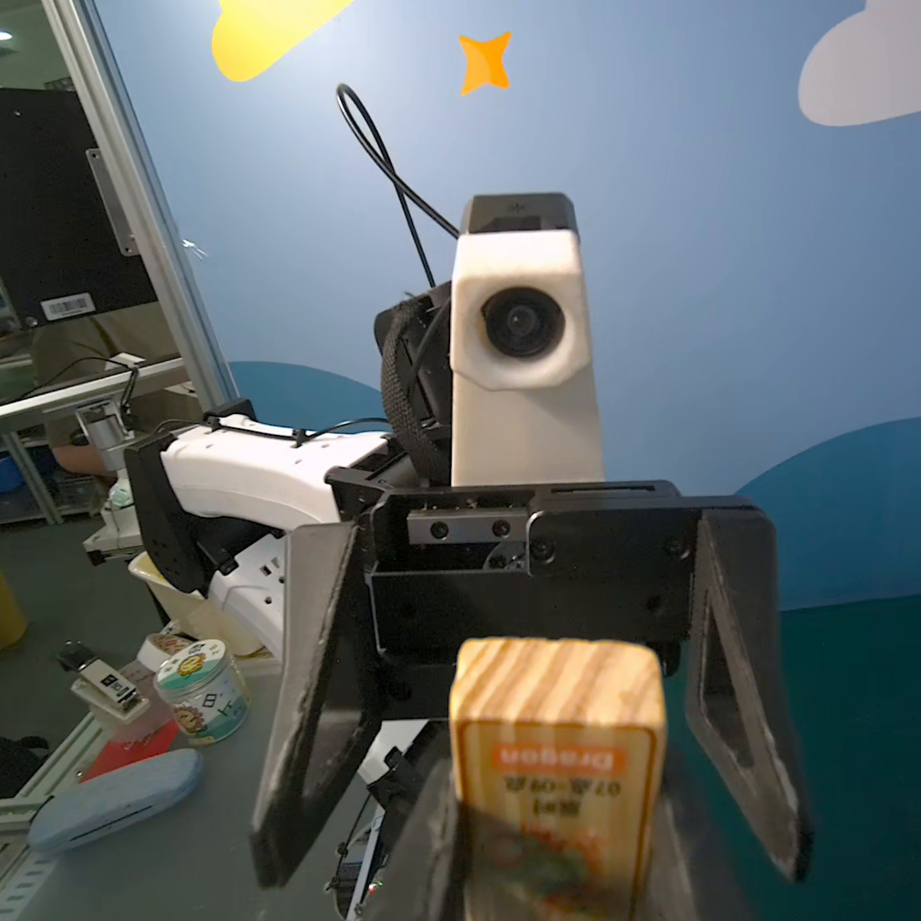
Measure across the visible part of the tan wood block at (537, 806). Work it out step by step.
Physical span ≈ 2.6 cm
Edge pixels: (462, 804), (653, 810)
Span in pixels = sqrt((653 - 462)^2 + (810 - 804)^2) = 191 px
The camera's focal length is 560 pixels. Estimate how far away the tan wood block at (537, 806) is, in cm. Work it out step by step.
Distance = focal length * physical span / span in pixels = 560 * 2.6 / 191 = 7.6 cm
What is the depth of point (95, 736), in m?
0.740
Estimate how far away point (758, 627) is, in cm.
13.4
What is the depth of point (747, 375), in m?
0.658
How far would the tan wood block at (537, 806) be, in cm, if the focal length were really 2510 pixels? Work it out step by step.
Distance = focal length * physical span / span in pixels = 2510 * 2.6 / 191 = 34.2 cm
